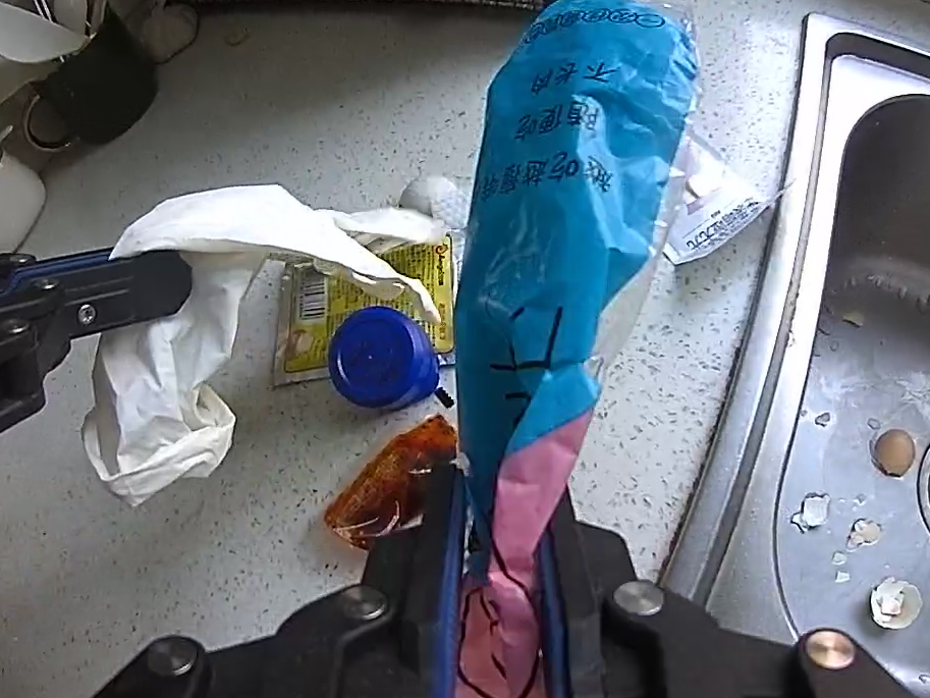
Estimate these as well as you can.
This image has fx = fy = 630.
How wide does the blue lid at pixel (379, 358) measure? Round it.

About 4cm.

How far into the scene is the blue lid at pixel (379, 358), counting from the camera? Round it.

25cm or so.

